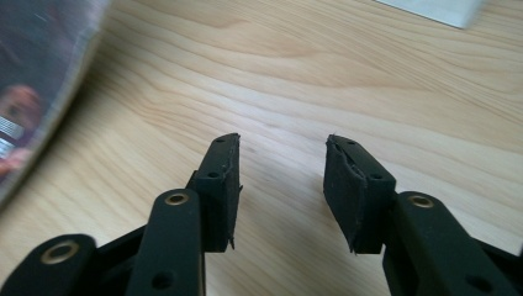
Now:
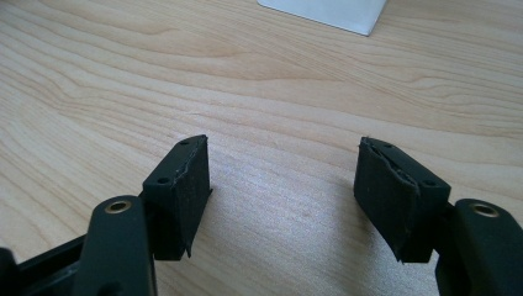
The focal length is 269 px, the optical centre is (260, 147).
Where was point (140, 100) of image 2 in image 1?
[217, 108]
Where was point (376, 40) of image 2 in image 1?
[473, 34]
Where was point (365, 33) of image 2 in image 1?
[460, 26]
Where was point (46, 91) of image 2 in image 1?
[129, 96]
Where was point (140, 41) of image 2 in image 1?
[210, 36]
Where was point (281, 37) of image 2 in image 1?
[360, 31]
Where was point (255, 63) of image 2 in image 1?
[332, 66]
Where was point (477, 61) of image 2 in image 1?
out of view
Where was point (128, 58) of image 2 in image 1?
[201, 58]
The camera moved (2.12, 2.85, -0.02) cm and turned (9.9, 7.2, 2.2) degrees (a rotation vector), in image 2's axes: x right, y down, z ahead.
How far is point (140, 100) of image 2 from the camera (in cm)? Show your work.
In image 1: (217, 108)
Lens distortion: small
Without the rotation = (217, 108) rotated by (-9.9, -7.2, -2.2) degrees = (181, 157)
Parallax in y = 157 − 100 = 57 px
Pixels from centre = 157 − 147 = 10 px
Depth = (focal length × move down − pixels from centre × move ahead) ÷ parallax = (269 × 2.85 − 10 × (-0.02)) ÷ 57 = (766.65 − (-0.2)) ÷ 57 = 766.85 ÷ 57 = 13.5 cm
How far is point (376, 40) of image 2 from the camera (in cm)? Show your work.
In image 1: (473, 34)
Lens distortion: small
Without the rotation = (473, 34) rotated by (-9.9, -7.2, -2.2) degrees = (410, 86)
Parallax in y = 86 − 40 = 46 px
Pixels from centre = 86 − 147 = -61 px
Depth = (focal length × move down − pixels from centre × move ahead) ÷ parallax = (269 × 2.85 − (-61) × (-0.02)) ÷ 46 = (766.65 − 1.22) ÷ 46 = 765.43 ÷ 46 = 16.6 cm
